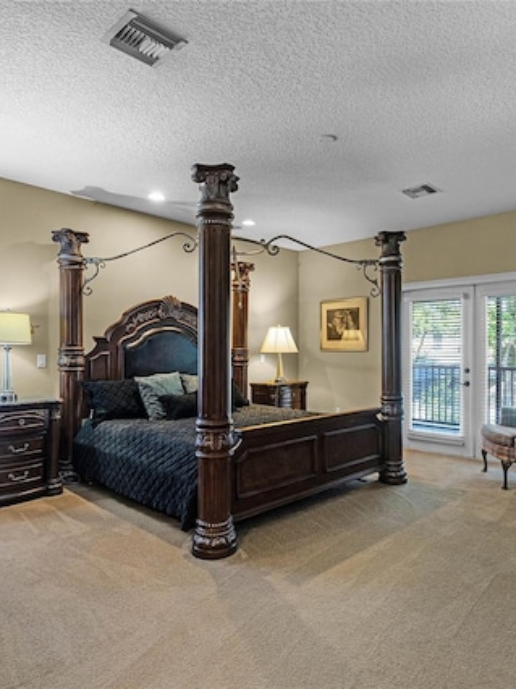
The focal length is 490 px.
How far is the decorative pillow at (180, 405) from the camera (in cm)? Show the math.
Endpoints: (159, 401), (197, 401)
Physical size ≈ 35.1 cm
Apparent size = 197 − 159 = 38 px
Depth = focal length × physical size / apparent size = 490 × 35.1 / 38 = 452.6 cm
